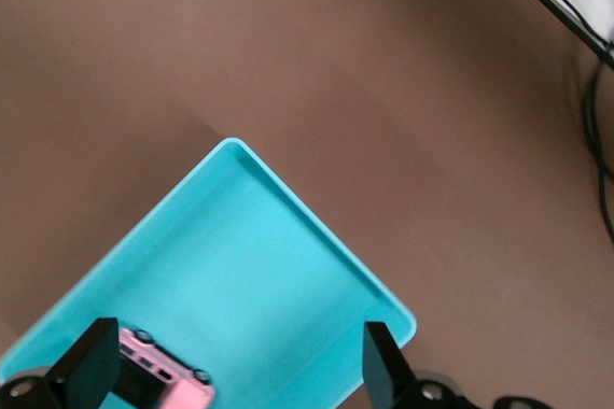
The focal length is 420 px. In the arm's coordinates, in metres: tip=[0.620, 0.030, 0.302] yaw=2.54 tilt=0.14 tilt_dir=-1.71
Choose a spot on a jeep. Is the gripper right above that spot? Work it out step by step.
Jeep: at (167, 382)
Spot straight below the gripper: (276, 233)
Offset right in the image: about -0.112 m
Offset up in the image: about -0.147 m
Image right, in the arm's axes = (cos(yaw), sin(yaw)) = (cos(2.54), sin(2.54)) = (-0.824, 0.566)
Image up, in the arm's axes = (-sin(yaw), cos(yaw)) = (-0.566, -0.824)
Move = offset right * image right + offset up * image up = -0.112 * (-0.824, 0.566) + (-0.147) * (-0.566, -0.824) = (0.175, 0.058) m
Goal = tip + move = (0.620, 0.030) + (0.175, 0.058) = (0.795, 0.088) m
Length of the move = sqrt(0.175^2 + 0.058^2) = 0.184 m
Lined up (within 0.02 m)? 0.184 >= 0.02, so no
